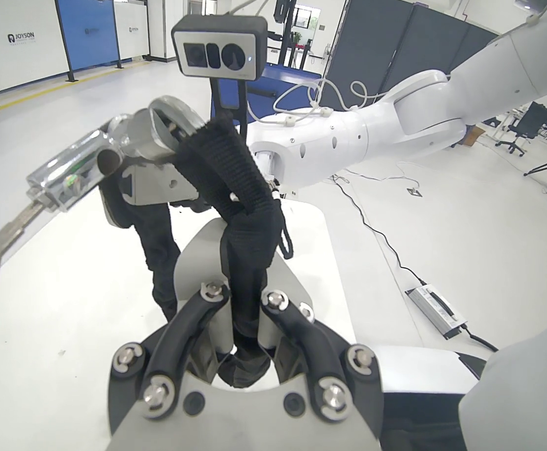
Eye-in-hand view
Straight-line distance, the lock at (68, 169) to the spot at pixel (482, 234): 282 centimeters.
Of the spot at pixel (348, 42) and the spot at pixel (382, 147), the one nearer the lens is the spot at pixel (382, 147).
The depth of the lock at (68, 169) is 8 centimeters.
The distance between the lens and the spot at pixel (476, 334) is 128 centimeters.
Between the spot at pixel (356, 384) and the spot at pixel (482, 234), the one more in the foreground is the spot at pixel (356, 384).
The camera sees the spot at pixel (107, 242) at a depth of 41 centimeters.
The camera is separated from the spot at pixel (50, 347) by 25 centimeters.
